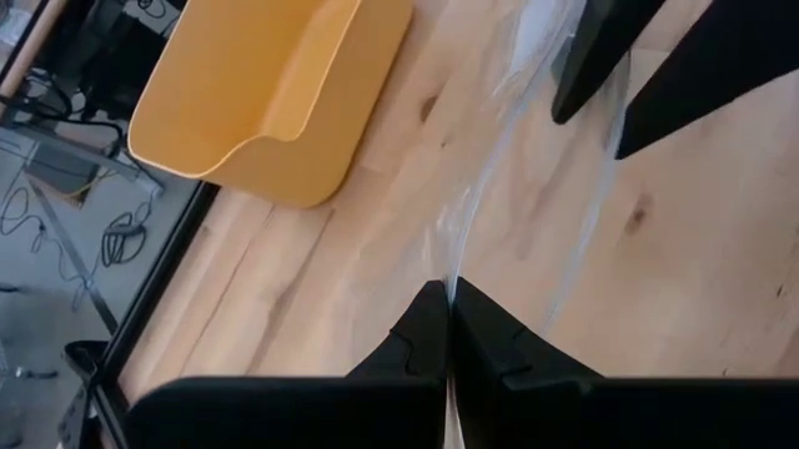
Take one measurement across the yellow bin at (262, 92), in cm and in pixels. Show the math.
Actual size ≈ 20.1 cm
Edge pixels: (173, 37), (367, 118)
Apparent size = √((367 - 173)² + (118 - 37)²) = 210 px
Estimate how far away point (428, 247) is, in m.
0.31
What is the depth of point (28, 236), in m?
3.06
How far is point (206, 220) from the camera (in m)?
0.47
